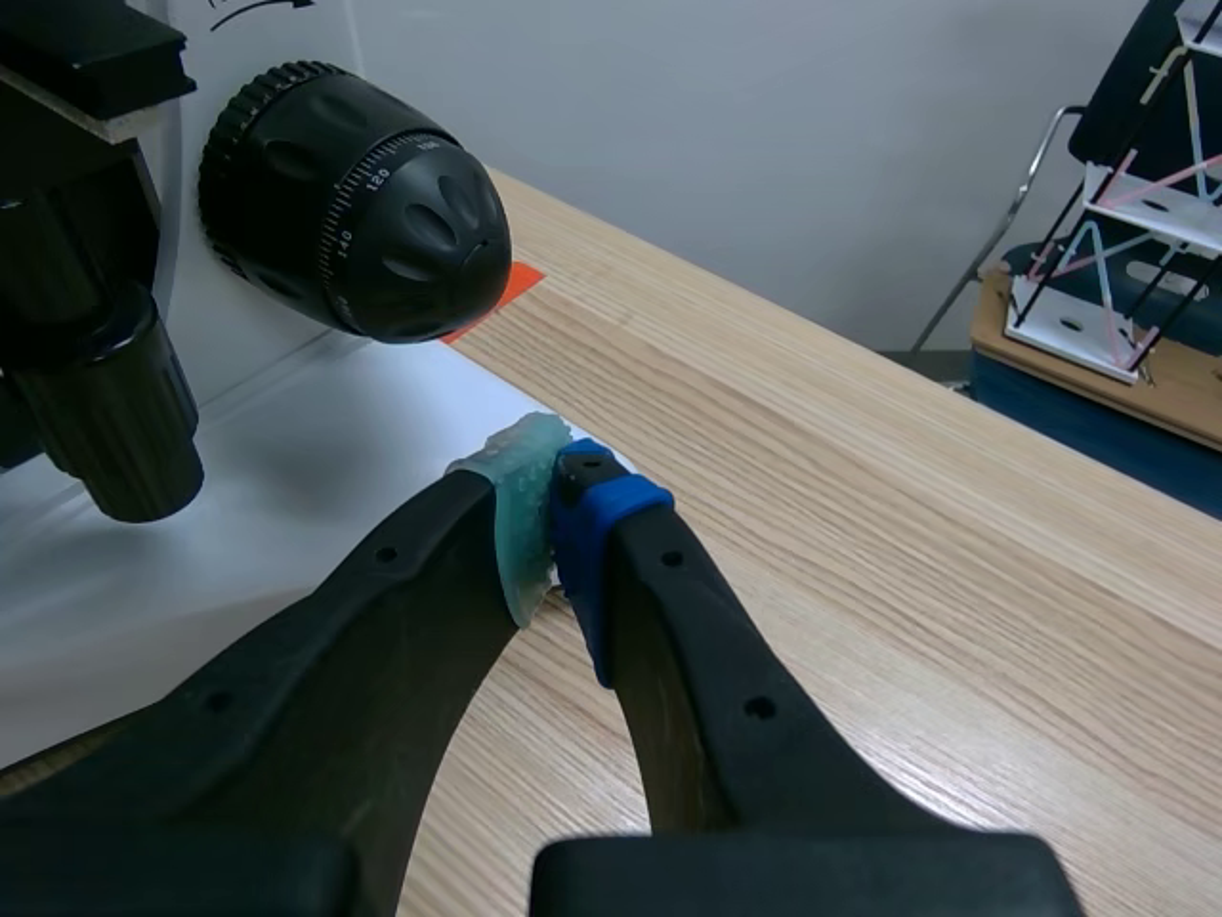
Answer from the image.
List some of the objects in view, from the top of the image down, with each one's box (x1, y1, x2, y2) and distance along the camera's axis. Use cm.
chair: [909, 0, 1222, 355], 77.5 cm
white microscope: [0, 0, 537, 766], 17.4 cm
orange paper piece: [441, 262, 546, 344], 37.7 cm

